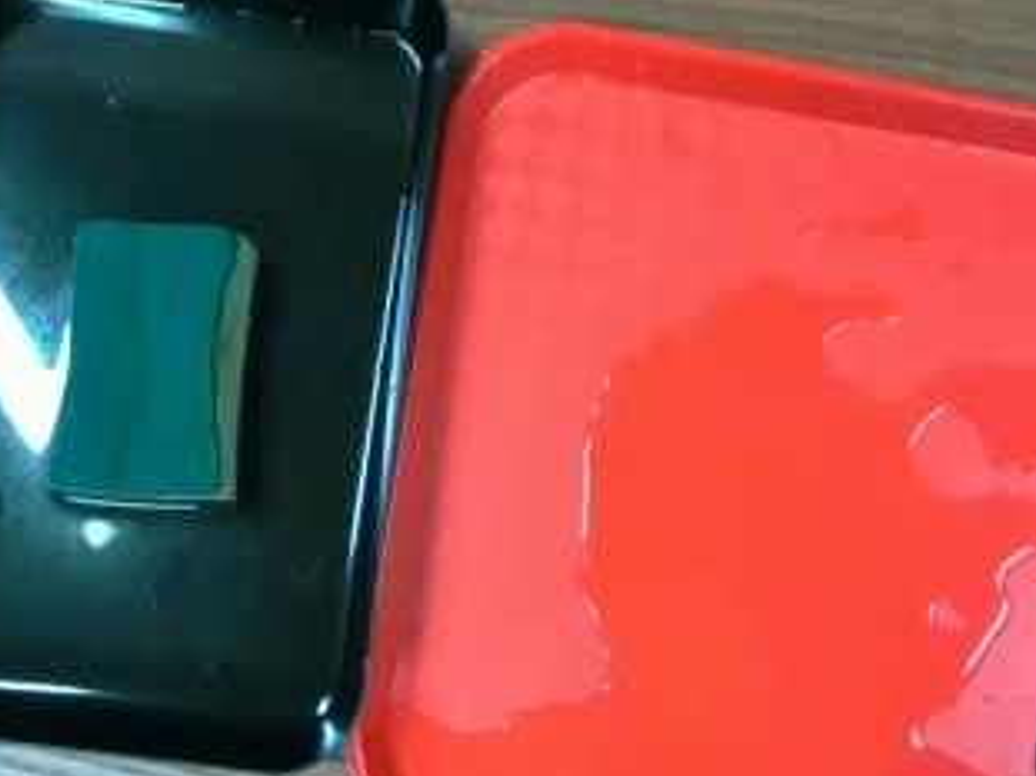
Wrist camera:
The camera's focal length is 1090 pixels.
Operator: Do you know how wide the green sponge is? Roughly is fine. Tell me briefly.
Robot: Probably around 0.06 m.
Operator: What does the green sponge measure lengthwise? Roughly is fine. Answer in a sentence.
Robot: I make the green sponge about 0.09 m.
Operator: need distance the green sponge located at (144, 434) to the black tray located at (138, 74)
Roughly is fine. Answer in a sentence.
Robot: The distance is about 0.14 m.
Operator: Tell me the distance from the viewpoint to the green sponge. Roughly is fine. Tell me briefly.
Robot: Somewhere near 0.35 m.
